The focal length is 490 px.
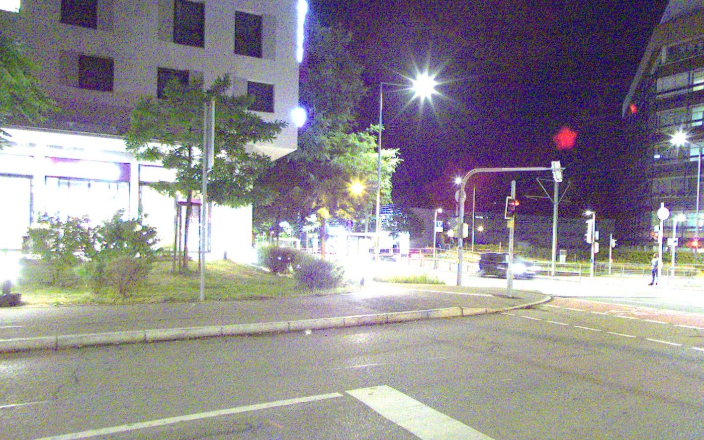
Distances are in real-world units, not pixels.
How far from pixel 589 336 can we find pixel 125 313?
7.44 meters

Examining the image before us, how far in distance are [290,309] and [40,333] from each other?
12.8 feet

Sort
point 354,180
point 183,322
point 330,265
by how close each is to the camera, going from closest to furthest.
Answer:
point 183,322 < point 330,265 < point 354,180

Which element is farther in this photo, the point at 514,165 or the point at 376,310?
the point at 514,165

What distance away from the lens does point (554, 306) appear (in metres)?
12.1

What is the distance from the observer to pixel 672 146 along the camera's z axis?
57.5 m

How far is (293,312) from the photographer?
8.51 m

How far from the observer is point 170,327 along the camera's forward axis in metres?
6.93

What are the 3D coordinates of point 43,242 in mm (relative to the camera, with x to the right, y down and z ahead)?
(-6762, 476, 10711)

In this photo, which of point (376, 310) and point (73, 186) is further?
point (73, 186)

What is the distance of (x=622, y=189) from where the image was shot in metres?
80.2

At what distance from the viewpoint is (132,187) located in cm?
1953

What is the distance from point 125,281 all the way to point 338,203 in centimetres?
2557

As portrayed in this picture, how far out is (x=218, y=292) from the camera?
10008mm

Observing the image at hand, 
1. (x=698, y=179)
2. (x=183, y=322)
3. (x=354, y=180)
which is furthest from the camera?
(x=698, y=179)

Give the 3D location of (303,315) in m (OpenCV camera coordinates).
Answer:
(-0.84, 1.58, 8.35)

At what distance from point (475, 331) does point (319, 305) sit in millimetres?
3005

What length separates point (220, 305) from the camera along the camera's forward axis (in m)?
8.72

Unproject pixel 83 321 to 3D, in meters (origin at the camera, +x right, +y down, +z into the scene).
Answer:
(-3.87, 1.41, 6.99)

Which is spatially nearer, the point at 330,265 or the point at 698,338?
the point at 698,338

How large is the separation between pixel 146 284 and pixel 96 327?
4749 mm

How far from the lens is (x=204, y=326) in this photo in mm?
7204

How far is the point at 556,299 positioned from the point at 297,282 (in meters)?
7.31
